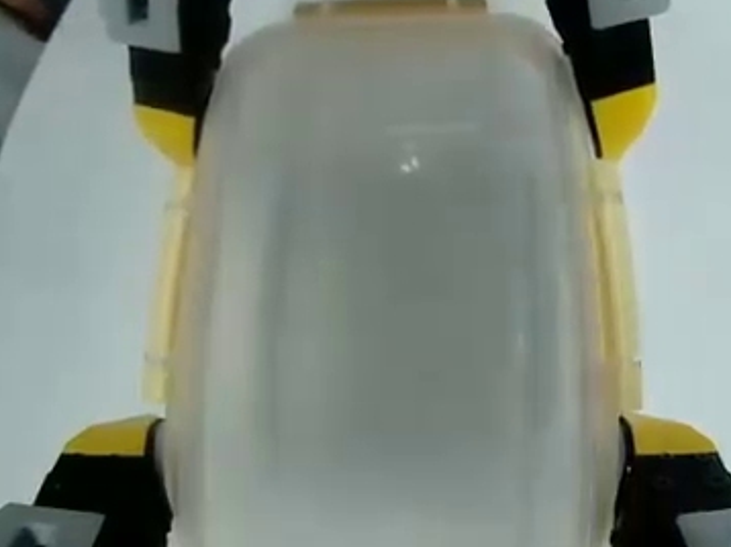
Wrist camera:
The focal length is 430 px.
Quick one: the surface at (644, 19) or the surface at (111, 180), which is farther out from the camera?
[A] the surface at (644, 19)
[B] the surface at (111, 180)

[B] the surface at (111, 180)

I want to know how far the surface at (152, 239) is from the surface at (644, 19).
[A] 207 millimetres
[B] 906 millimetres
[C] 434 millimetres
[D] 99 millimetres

[A] 207 millimetres

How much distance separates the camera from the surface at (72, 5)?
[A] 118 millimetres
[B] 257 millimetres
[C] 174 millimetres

[B] 257 millimetres

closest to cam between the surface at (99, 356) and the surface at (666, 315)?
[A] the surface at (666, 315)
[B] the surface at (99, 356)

[A] the surface at (666, 315)

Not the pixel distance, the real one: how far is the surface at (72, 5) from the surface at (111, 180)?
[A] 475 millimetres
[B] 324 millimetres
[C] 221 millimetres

[C] 221 millimetres

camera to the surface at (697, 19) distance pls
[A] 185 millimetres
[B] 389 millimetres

[A] 185 millimetres

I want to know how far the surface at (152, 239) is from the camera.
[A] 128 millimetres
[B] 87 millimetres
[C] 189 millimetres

[C] 189 millimetres

